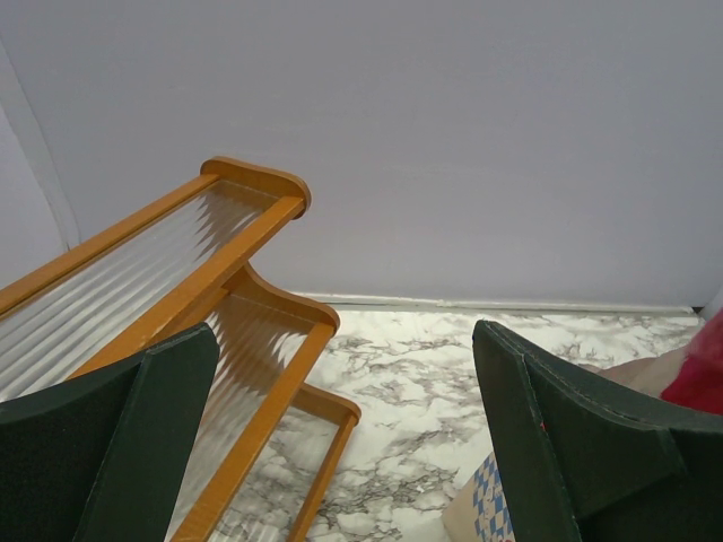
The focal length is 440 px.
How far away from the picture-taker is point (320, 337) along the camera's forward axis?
0.442 m

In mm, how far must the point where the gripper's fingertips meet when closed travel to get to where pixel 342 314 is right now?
568

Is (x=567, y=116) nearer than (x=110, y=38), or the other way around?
(x=110, y=38)

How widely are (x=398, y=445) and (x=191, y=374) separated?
45.7 cm

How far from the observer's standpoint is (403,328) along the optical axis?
0.709m

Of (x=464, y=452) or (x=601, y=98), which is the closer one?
(x=464, y=452)

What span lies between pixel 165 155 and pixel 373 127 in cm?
27.9

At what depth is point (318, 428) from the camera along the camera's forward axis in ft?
1.770

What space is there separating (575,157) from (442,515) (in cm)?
52.2

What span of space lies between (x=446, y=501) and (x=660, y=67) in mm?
618

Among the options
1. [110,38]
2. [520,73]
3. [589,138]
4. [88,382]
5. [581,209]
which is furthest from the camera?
[581,209]

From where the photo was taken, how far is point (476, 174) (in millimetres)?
651

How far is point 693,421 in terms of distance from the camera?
65 millimetres

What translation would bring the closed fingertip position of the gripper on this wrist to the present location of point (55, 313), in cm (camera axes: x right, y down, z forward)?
(-18.4, 0.4, 12.2)

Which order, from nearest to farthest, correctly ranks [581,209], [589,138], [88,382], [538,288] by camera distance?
[88,382]
[589,138]
[581,209]
[538,288]

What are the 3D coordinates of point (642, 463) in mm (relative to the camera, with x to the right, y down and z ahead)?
(39, 26, 61)

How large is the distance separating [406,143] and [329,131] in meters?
0.107

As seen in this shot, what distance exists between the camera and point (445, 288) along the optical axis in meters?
0.778

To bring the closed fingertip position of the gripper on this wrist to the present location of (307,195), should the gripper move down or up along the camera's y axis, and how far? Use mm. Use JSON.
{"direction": "up", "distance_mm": 90}

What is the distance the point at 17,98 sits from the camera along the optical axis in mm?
518

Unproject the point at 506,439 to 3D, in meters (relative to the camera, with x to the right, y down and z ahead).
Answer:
(0.038, 0.044, 0.119)

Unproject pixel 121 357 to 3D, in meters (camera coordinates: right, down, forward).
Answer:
(-0.128, 0.042, 0.230)

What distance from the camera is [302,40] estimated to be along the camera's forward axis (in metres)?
0.519

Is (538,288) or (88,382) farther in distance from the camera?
(538,288)

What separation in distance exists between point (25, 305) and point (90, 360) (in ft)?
0.230

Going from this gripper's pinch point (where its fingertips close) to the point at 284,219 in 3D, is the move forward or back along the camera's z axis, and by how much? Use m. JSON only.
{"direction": "forward", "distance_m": 0.219}

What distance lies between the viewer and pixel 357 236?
0.694 meters
